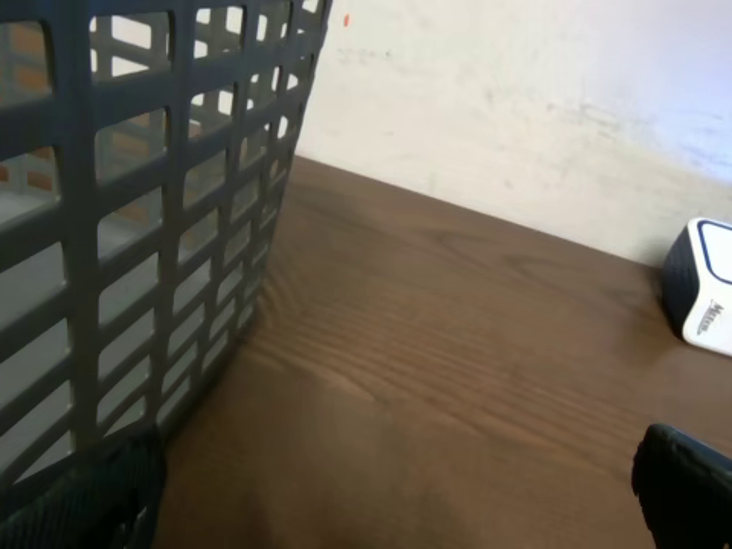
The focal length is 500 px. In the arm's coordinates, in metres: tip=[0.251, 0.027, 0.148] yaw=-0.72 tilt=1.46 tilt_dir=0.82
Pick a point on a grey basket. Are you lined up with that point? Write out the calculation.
Grey basket: at (104, 113)
Where the gripper would land if lowered straight down: below the image
Error right in the image ≈ -0.074 m
Error up in the image ≈ 0.047 m
Image right, in the arm's axes = (cos(yaw), sin(yaw)) = (cos(-0.72), sin(-0.72)) = (0.752, -0.659)
Image up, in the arm's axes = (-sin(yaw), cos(yaw)) = (0.659, 0.752)
Move = error right × image right + error up × image up = -0.074 × (0.752, -0.659) + 0.047 × (0.659, 0.752) = (-0.025, 0.084) m
Goal = tip + move = (0.251, 0.027) + (-0.025, 0.084) = (0.226, 0.111) m
Length of the move = √((-0.025)² + 0.084²) = 0.088 m
Lined up (within 0.02 m)? 0.088 ≥ 0.02, so no
